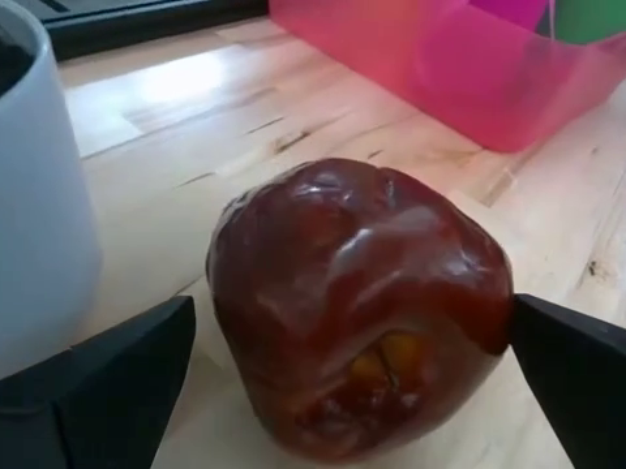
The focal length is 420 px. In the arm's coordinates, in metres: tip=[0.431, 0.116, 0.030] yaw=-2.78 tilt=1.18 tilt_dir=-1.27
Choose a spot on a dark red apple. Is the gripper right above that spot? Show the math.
Dark red apple: pixel (363, 306)
Where the gripper would land: (357, 312)
Offset right in the picture ≈ -0.005 m
Offset up in the picture ≈ -0.016 m
Picture right, in the arm's axes = (cos(yaw), sin(yaw)) = (cos(-2.78), sin(-2.78)) = (-0.935, -0.354)
Picture up, in the arm's axes = (-sin(yaw), cos(yaw)) = (0.354, -0.935)
Move = offset right × picture right + offset up × picture up = -0.005 × (-0.935, -0.354) + (-0.016) × (0.354, -0.935) = (-0.001, 0.017) m
Target = tip + move = (0.431, 0.116) + (-0.001, 0.017) = (0.430, 0.133) m
Distance to move = √((-0.001)² + 0.017²) = 0.017 m
Lined up (within 0.02 m)? 0.017 < 0.02, so yes
